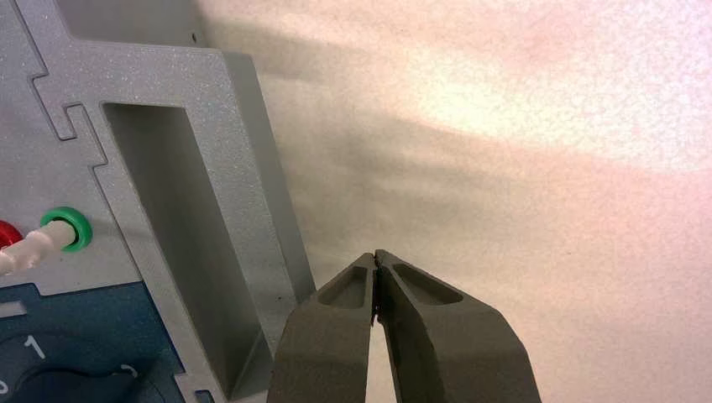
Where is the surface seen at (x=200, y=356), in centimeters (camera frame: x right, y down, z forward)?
(-5.3, 5.4, 12.3)

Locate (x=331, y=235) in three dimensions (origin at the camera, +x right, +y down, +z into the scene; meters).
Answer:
(-0.013, 0.021, 0.204)

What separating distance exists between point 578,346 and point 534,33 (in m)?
0.183

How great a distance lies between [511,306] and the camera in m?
0.211

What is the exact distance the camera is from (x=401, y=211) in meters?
0.196

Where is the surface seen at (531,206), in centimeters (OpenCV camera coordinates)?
(9.4, 0.4, 19.0)

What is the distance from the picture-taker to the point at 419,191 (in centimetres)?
19.2

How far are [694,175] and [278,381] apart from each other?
221mm

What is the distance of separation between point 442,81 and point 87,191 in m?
0.150

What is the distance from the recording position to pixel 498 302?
0.211m

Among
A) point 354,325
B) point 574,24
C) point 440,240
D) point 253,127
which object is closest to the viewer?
point 354,325

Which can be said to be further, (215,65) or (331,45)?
(331,45)

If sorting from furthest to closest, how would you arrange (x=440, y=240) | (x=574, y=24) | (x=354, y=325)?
(x=440, y=240)
(x=574, y=24)
(x=354, y=325)

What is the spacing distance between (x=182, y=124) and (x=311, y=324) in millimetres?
86

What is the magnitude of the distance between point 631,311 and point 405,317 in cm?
19.0

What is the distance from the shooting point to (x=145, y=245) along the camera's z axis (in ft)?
0.359

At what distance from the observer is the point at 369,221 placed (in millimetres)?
200

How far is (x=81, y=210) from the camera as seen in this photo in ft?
0.350

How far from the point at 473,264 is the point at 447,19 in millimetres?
129

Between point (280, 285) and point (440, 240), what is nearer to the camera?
point (280, 285)

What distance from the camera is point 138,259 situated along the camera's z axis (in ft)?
0.365

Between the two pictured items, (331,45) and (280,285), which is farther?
(331,45)

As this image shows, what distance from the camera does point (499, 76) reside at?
6.71 inches
